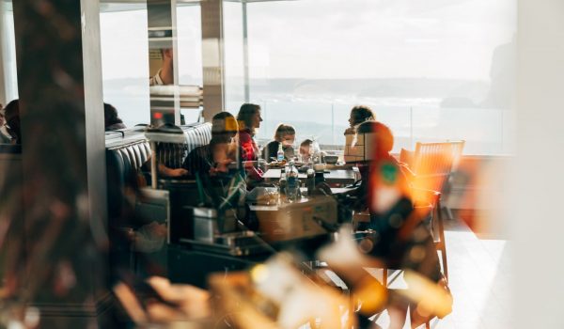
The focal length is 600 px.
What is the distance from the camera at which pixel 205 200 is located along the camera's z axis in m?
3.02

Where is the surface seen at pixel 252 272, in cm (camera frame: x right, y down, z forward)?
(-16, 57, 318)

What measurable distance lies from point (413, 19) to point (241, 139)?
443cm

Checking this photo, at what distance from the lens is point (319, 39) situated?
30.1 feet

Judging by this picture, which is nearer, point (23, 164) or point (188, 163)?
point (23, 164)

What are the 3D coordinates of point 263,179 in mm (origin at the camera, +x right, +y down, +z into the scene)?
(-142, 113, 4609)

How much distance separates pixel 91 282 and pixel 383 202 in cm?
173

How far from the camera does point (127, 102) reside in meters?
9.67

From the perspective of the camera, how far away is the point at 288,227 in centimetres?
274

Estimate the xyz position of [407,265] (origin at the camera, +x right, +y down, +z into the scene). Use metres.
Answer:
(0.67, 0.54, 3.17)

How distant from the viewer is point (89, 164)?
339 centimetres

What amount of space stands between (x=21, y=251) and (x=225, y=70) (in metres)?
5.50

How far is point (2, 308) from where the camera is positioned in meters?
3.54

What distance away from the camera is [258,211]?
3041mm

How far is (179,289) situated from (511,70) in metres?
2.56

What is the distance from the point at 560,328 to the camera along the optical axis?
174 centimetres

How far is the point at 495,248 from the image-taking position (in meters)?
5.83

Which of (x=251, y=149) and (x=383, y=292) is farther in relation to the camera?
(x=251, y=149)

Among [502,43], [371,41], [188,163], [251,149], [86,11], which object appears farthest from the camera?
[371,41]

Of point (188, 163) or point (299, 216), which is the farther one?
point (188, 163)

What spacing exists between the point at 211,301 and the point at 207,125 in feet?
11.6

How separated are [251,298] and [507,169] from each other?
77.6 inches

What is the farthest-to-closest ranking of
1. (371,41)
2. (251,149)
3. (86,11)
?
(371,41)
(251,149)
(86,11)
